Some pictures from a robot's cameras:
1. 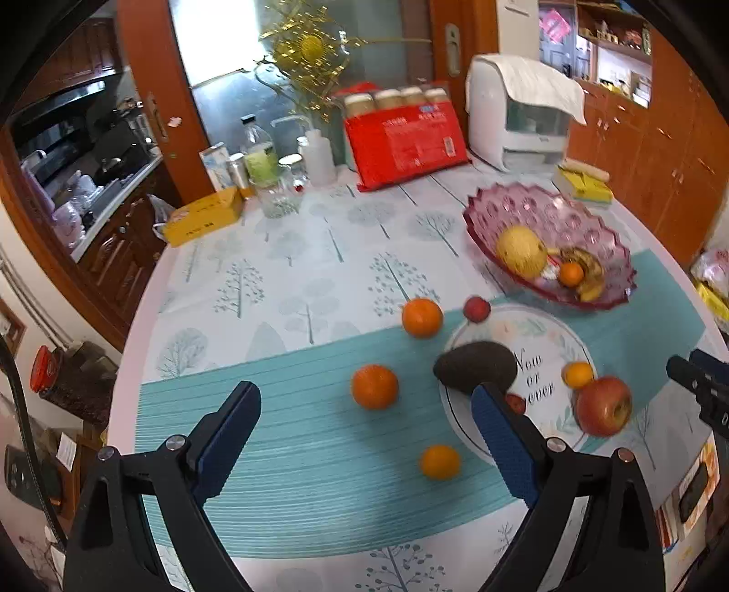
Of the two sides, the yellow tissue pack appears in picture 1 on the left.
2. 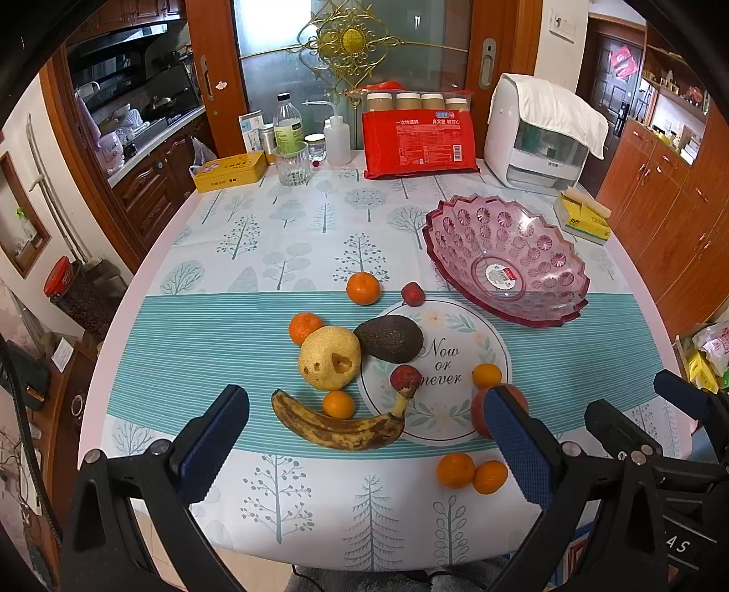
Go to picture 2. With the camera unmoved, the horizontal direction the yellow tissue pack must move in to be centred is left.
